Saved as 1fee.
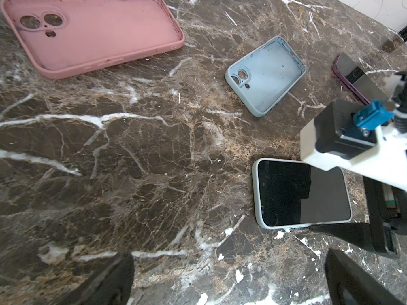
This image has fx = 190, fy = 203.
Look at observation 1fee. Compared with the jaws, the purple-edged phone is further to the right in the image.
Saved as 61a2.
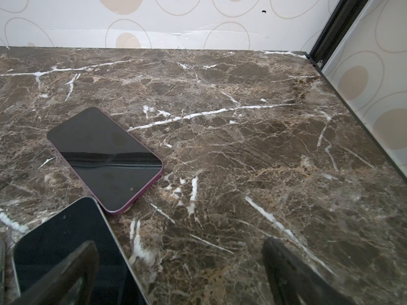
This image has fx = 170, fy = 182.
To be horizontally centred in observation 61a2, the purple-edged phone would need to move right.
